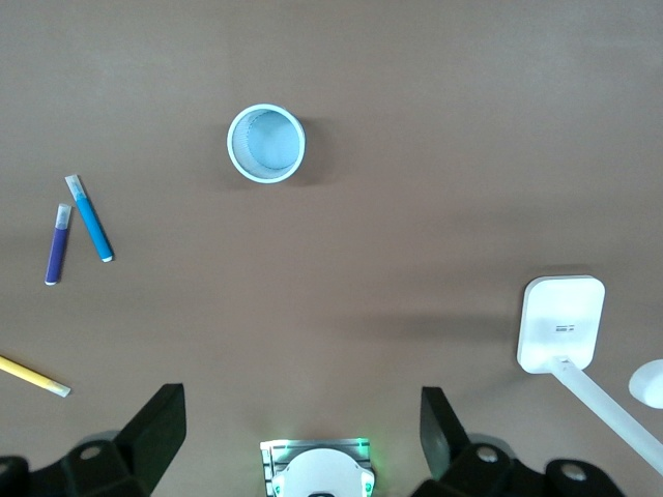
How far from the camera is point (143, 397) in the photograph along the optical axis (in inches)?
26.86

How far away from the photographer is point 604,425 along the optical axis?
705 mm

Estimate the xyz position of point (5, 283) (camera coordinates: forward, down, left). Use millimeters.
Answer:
(617, 51, 510)

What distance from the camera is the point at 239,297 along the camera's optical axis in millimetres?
627

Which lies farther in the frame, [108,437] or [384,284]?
[108,437]

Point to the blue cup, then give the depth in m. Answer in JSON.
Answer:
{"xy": [266, 143], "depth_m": 0.551}

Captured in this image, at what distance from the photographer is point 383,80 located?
0.534m

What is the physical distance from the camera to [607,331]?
649 millimetres

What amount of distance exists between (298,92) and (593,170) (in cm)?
43.2

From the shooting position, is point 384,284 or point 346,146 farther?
point 384,284

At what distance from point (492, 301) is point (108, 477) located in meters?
0.618

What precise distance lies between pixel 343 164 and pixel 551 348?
0.446 m

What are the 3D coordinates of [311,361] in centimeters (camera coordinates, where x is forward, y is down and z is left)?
(66.2, 18.5, 3.8)

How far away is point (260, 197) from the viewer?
581 millimetres

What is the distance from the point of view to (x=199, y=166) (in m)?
0.568

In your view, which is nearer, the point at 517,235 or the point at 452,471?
the point at 452,471

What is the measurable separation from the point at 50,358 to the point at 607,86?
940 mm

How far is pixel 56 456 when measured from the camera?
2.356ft
